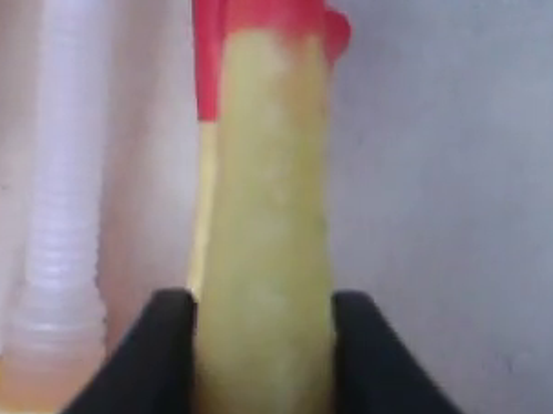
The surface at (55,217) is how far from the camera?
approximately 17 cm
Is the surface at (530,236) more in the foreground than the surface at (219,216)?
no
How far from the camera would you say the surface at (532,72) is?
approximately 17 cm
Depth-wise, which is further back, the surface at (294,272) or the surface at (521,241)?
the surface at (521,241)
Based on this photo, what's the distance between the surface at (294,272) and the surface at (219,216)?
approximately 1 cm
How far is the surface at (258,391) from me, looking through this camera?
approximately 10 cm
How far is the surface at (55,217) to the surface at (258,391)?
approximately 8 cm
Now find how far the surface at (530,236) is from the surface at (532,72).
approximately 3 cm
